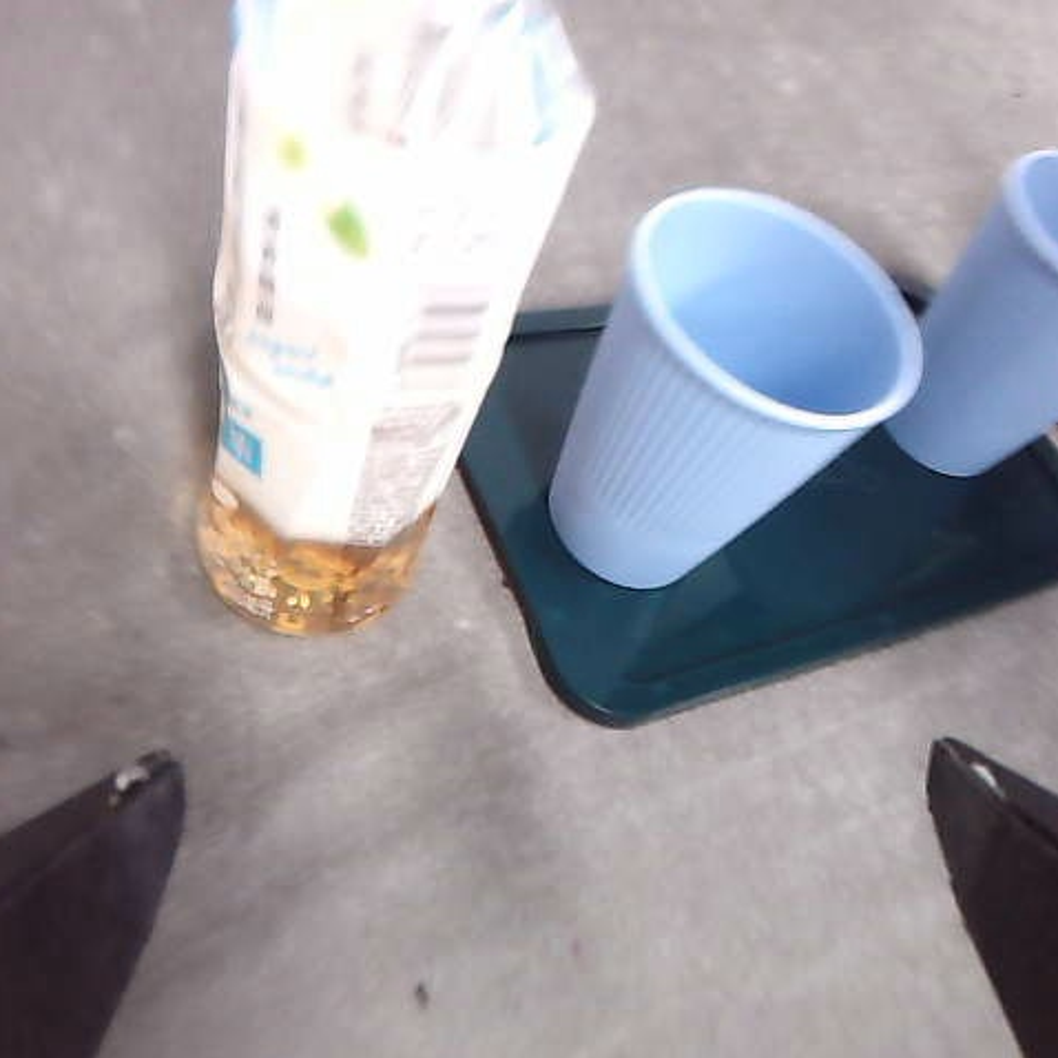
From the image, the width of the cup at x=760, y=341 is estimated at 75 millimeters.
